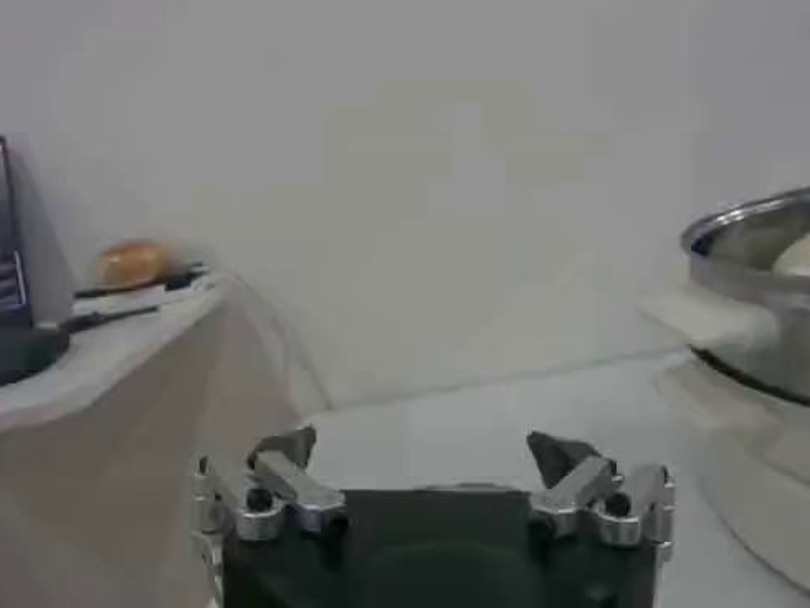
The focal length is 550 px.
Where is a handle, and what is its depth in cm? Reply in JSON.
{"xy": [714, 321], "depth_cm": 32.1}
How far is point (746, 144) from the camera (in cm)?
64.2
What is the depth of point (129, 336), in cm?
57.9
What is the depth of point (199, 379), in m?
0.80
